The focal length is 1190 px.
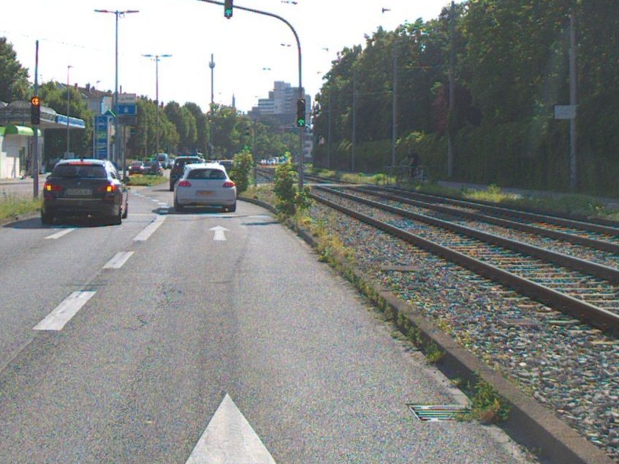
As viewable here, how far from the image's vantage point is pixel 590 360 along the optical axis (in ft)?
31.5

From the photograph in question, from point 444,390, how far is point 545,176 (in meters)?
45.9

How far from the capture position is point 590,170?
46213mm

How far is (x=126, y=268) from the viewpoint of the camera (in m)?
17.8

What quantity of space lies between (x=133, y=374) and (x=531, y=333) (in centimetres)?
392

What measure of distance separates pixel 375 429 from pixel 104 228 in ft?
70.0

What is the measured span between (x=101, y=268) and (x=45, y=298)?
3.84m

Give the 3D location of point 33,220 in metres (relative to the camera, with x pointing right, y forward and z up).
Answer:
(-7.19, 30.66, 0.27)

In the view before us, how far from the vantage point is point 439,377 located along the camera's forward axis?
29.8 ft

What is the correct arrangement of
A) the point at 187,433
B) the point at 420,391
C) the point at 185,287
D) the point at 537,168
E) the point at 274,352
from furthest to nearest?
the point at 537,168, the point at 185,287, the point at 274,352, the point at 420,391, the point at 187,433

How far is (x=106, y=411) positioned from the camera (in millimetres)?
7635

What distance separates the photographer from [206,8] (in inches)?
1425

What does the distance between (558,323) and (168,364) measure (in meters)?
4.32

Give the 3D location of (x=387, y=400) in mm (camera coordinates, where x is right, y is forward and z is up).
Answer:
(523, 8176, -1087)

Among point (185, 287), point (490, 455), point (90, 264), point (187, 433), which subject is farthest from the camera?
point (90, 264)

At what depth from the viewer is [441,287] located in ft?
49.1

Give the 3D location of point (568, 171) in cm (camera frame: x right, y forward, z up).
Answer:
(1064, 4948, 239)

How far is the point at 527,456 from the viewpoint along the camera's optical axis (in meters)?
6.83

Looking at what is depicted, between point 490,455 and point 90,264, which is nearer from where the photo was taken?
point 490,455

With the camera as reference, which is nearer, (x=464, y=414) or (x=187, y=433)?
(x=187, y=433)

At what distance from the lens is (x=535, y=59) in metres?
62.1

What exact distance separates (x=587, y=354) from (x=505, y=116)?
181 feet

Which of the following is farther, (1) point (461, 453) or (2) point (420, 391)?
(2) point (420, 391)
